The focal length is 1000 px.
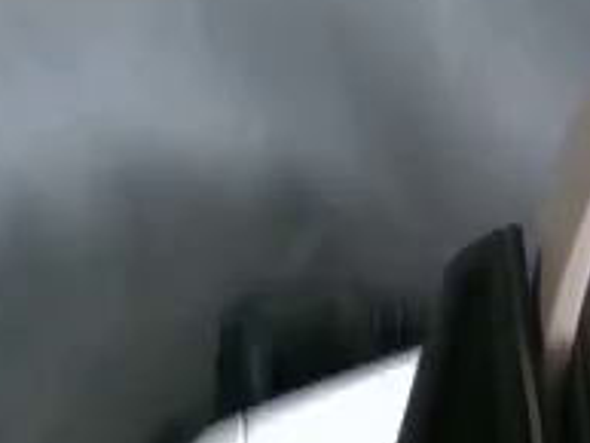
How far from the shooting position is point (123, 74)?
2.348ft

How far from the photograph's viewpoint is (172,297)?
2.380 feet

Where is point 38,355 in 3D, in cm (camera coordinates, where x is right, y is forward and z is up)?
(-17.0, 70.2, -9.2)

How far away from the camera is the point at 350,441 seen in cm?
50.6

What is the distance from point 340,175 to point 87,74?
0.19 meters

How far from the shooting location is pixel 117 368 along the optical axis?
71.6 centimetres

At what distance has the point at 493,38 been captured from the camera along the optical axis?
0.79m

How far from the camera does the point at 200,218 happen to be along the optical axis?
730 millimetres

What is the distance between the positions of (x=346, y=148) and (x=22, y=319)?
0.26m

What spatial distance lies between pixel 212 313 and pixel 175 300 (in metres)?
0.03

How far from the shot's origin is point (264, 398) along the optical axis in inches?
20.09

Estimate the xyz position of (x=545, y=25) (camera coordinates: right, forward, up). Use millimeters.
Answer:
(205, 808, 160)

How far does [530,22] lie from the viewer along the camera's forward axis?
0.80 metres

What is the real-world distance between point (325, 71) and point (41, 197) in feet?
0.72

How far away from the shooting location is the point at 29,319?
700mm

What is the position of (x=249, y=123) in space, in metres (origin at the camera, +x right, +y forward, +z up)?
(-0.030, 0.739, 0.069)
